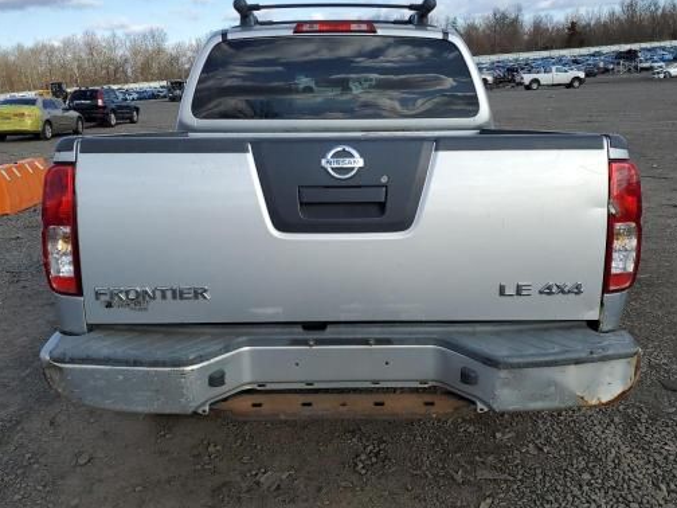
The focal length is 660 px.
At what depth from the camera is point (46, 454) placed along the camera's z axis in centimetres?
348

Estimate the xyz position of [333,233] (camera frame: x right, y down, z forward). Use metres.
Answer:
(-0.02, -0.08, 2.60)

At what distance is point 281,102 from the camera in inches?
157

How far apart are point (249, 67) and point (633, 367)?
9.10 ft

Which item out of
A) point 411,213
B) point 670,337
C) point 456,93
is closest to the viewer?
point 411,213

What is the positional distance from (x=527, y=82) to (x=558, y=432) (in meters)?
64.4

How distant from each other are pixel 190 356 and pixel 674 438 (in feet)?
8.46

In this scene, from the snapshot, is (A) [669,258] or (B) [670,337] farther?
(A) [669,258]

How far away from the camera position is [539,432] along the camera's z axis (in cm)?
361

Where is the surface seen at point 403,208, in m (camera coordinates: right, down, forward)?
(0.26, -0.18, 2.59)

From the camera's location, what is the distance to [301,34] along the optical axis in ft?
13.4

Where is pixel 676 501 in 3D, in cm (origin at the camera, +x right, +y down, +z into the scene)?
(151, 111, 295)

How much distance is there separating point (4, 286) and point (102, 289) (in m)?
4.46

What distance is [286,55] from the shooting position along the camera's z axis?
160 inches

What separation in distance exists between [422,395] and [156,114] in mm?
44548

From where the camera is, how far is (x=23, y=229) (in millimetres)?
9234

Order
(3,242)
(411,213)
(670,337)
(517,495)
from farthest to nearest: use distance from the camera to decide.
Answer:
1. (3,242)
2. (670,337)
3. (517,495)
4. (411,213)

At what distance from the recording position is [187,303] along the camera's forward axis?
8.80 feet

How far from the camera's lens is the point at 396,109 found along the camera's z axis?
3953 mm

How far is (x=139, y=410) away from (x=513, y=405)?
1464 millimetres

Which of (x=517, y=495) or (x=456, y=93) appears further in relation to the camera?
(x=456, y=93)

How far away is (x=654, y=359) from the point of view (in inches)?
175
